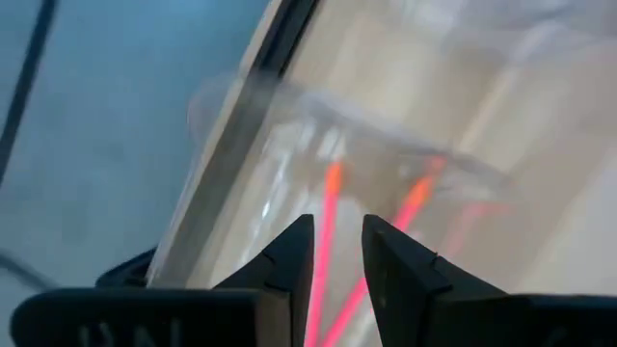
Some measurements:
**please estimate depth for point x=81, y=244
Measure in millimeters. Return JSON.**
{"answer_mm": 1348}

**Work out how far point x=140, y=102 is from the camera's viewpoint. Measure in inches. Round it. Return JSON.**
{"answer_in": 49}

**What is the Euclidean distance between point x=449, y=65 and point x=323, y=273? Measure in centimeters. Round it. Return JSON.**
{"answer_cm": 19}

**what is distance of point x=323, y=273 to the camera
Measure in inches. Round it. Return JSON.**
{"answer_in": 10}

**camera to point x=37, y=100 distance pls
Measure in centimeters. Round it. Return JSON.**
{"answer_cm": 133}

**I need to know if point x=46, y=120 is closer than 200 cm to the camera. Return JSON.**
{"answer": true}

